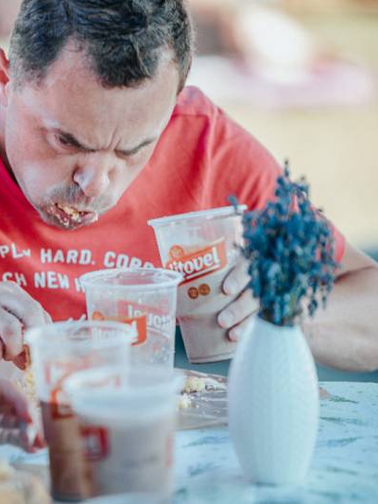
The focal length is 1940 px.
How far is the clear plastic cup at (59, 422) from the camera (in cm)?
158.1
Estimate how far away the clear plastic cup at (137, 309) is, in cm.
175.1
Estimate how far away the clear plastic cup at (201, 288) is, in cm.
181.7
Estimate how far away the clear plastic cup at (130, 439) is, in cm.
153.0
